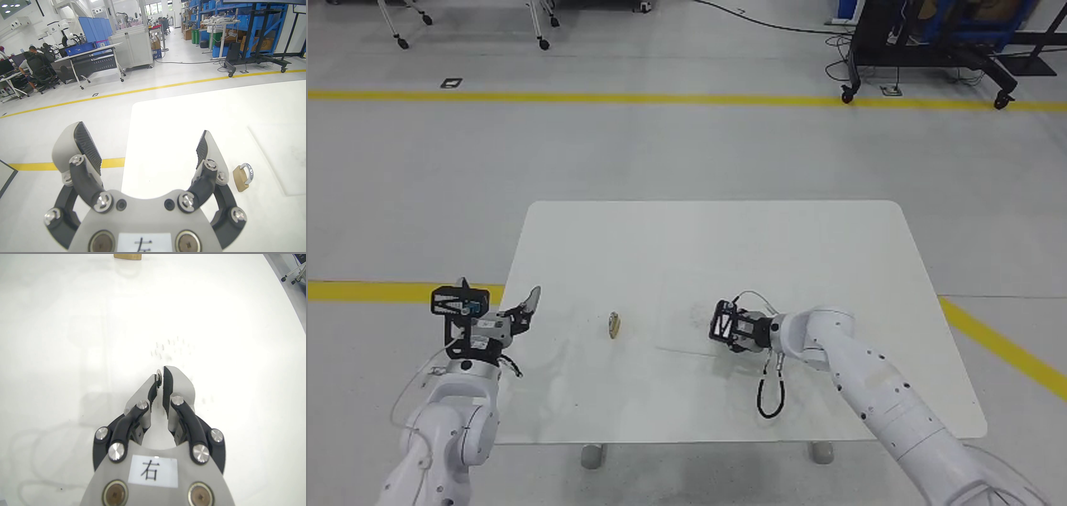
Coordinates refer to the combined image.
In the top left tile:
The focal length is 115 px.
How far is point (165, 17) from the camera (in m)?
5.68
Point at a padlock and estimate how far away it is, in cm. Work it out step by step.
Position in the image: (243, 177)
Endpoints: (239, 165), (247, 187)
Size in the image = √((247 - 239)² + (187 - 165)²) = 23 px
Real size ≈ 4.3 cm
Distance = focal length × real size / size in the image = 115 × 4.3 / 23 = 21.5 cm
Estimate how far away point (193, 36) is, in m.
4.30
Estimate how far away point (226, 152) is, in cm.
29.0
